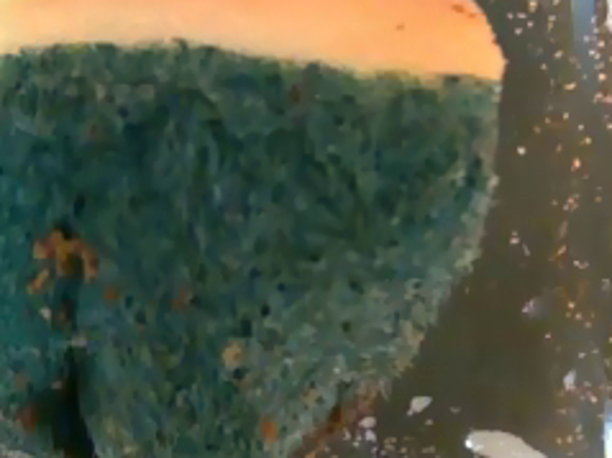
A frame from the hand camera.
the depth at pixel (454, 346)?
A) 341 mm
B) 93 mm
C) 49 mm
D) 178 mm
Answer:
D
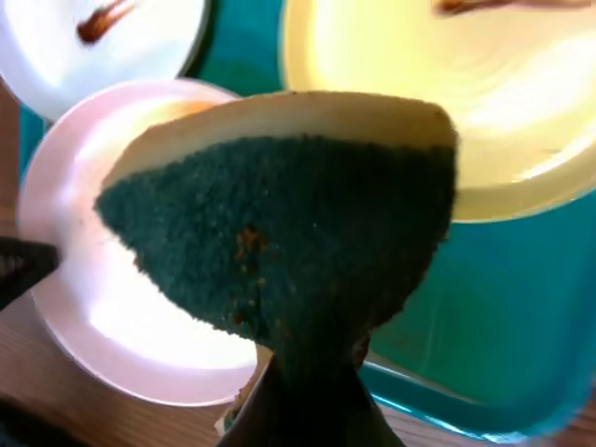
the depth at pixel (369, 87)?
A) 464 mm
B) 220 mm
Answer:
B
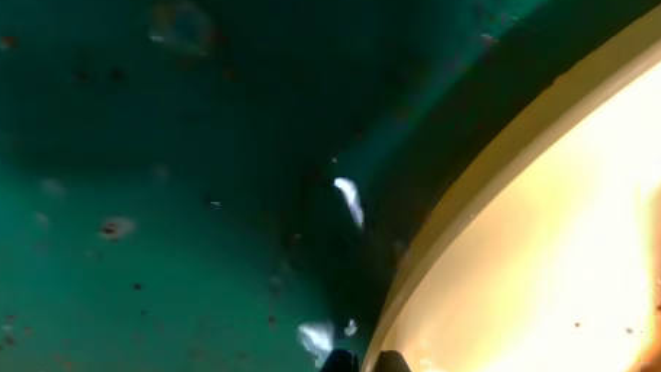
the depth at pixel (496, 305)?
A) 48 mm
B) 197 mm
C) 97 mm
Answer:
C
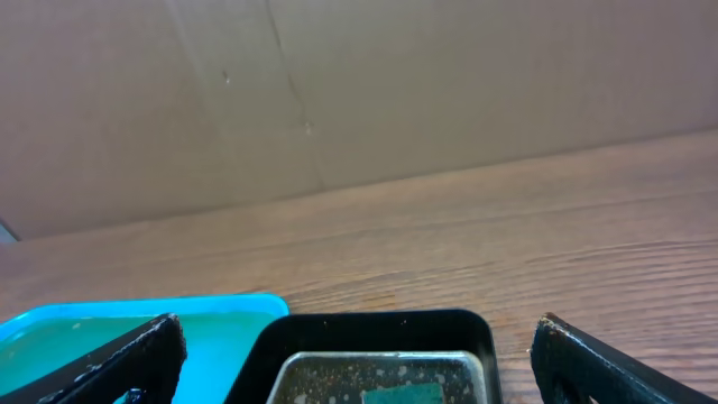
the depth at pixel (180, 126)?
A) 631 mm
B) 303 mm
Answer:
A
